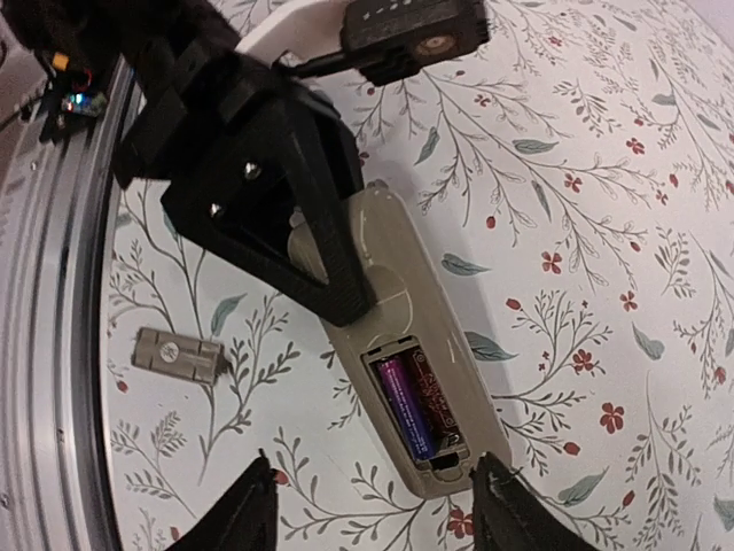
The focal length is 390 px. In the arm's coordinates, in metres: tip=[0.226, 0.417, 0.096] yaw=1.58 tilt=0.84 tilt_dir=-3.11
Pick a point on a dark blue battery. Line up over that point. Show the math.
Dark blue battery: at (393, 373)
Where the gripper would land: (379, 454)
Error right in the picture ≈ 0.007 m
Error up in the picture ≈ 0.033 m
Picture right, in the arm's axes = (cos(yaw), sin(yaw)) = (cos(1.58), sin(1.58)) = (-0.009, 1.000)
Picture up, in the arm's axes = (-sin(yaw), cos(yaw)) = (-1.000, -0.009)
Move = error right × picture right + error up × picture up = 0.007 × (-0.009, 1.000) + 0.033 × (-1.000, -0.009) = (-0.033, 0.007) m
New position = tip + move = (0.226, 0.417) + (-0.033, 0.007) = (0.193, 0.424) m
Distance to move = √((-0.033)² + 0.007²) = 0.034 m
Lined up to begin with (within 0.02 m)? 0.034 ≥ 0.02, so no
